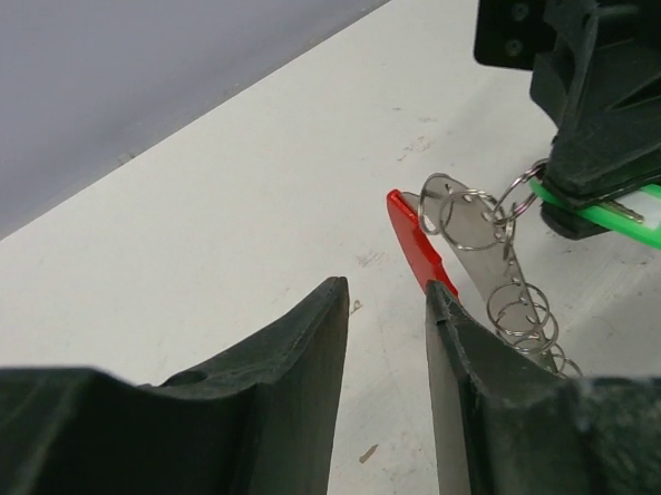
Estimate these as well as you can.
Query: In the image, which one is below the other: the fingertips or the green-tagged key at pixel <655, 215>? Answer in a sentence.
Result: In the image, the fingertips are below the green-tagged key at pixel <655, 215>.
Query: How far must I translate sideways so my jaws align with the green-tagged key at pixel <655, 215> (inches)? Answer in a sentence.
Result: Laterally, the green-tagged key at pixel <655, 215> lies away from the gripper tips by 2.7 in right.
